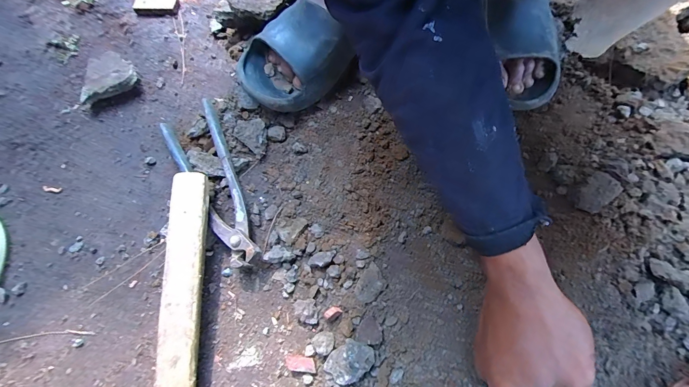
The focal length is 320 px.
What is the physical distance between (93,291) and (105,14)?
0.439 meters

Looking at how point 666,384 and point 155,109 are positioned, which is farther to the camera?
point 155,109

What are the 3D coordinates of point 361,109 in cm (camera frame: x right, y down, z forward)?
(2.2, -11.1, 42.2)

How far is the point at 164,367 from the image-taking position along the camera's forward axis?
0.275 meters

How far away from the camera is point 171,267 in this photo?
30.3 cm

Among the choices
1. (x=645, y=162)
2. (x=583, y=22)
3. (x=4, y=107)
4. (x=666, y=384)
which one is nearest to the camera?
(x=583, y=22)

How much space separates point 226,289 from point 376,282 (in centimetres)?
15.7

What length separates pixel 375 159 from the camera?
392mm

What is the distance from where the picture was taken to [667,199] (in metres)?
0.369

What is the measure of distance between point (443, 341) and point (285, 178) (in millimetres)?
242

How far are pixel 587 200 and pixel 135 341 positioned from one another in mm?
490

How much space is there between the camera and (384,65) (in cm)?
22.8

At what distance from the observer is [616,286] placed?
0.343 meters

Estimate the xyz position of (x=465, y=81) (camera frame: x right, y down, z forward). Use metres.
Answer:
(0.085, -0.079, 0.227)

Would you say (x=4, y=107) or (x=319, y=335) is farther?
(x=4, y=107)

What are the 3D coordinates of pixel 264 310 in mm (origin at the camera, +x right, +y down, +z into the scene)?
(-81, 119, 329)

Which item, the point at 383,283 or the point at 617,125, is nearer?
the point at 383,283

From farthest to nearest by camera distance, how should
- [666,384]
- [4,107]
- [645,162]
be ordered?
[4,107], [645,162], [666,384]

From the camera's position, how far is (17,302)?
328 mm

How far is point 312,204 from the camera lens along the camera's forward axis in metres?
0.371

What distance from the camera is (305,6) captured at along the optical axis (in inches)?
15.48

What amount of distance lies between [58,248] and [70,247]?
0.014 metres

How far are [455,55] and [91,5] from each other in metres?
0.596
